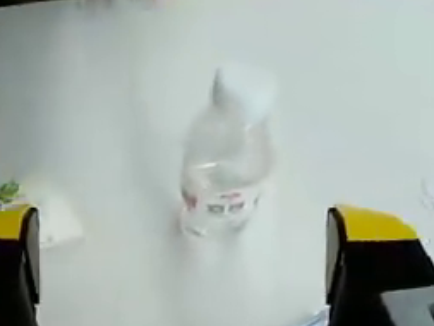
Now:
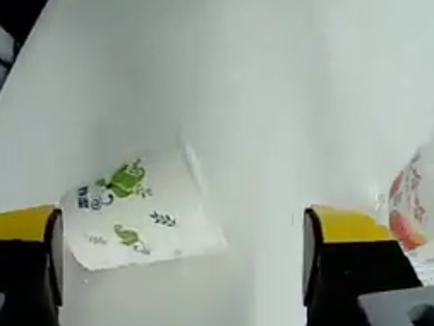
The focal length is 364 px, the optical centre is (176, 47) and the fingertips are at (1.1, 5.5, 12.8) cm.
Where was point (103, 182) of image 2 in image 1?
out of view
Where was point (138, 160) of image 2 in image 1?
[13, 179]
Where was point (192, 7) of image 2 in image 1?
[40, 74]
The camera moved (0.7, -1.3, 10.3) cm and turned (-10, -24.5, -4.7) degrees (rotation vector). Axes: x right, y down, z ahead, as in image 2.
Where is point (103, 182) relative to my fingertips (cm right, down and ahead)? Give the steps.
Match in image 1: out of view, so can't triangulate
Depth ≈ 18.4 cm
Right of the camera ≈ -3.9 cm
Down from the camera ≈ 7.3 cm
From the fingertips = (right, down, depth) - fingertips = (-3.9, 7.3, 18.4) - (1.1, 5.5, 12.8) = (-5.0, 1.8, 5.6) cm
Between the fingers? no
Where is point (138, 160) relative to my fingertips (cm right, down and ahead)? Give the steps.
Match in image 1: (13, 179)
Lens distortion: too large to triangulate
Depth ≈ 19.0 cm
Right of the camera ≈ -2.1 cm
Down from the camera ≈ 6.1 cm
From the fingertips = (right, down, depth) - fingertips = (-2.1, 6.1, 19.0) - (1.1, 5.5, 12.8) = (-3.2, 0.6, 6.2) cm
Between the fingers? no
